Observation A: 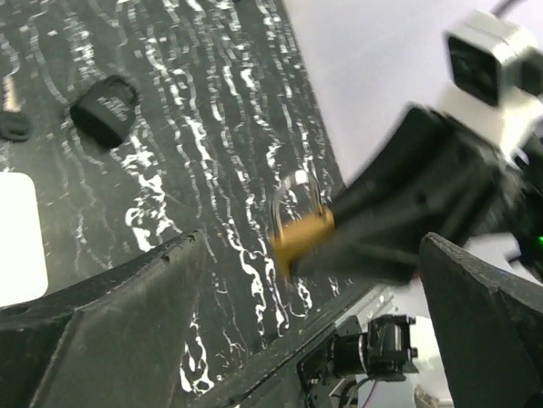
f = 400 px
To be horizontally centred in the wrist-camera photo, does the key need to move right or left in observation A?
Right.
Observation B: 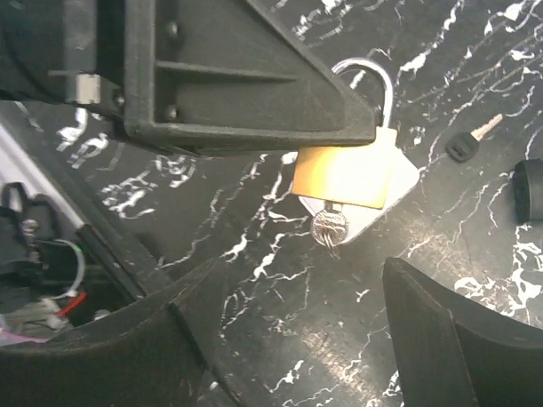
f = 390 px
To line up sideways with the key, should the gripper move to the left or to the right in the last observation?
Right.
